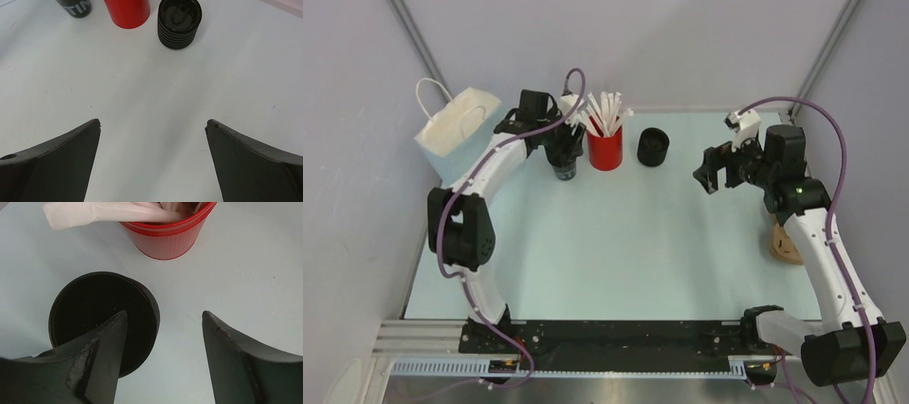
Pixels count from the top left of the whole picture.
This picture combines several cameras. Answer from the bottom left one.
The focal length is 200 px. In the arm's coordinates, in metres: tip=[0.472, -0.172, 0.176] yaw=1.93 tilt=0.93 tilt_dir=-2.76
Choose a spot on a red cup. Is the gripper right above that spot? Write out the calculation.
Red cup: pixel (169, 235)
Going straight down, the gripper lands at: (167, 309)
Gap right in the image: about 0.004 m
Gap up in the image: about 0.069 m
Image right, in the arm's axes = (cos(yaw), sin(yaw)) = (cos(1.93), sin(1.93)) = (-0.352, 0.936)
Image up, in the arm's axes = (-sin(yaw), cos(yaw)) = (-0.936, -0.352)
Move = gap right * image right + gap up * image up = 0.004 * (-0.352, 0.936) + 0.069 * (-0.936, -0.352) = (-0.066, -0.021) m
Goal = tip + move = (0.472, -0.172) + (-0.066, -0.021) = (0.406, -0.193) m
Length of the move = sqrt((-0.066)^2 + (-0.021)^2) = 0.069 m
Lined up (within 0.02 m)? 0.069 >= 0.02, so no
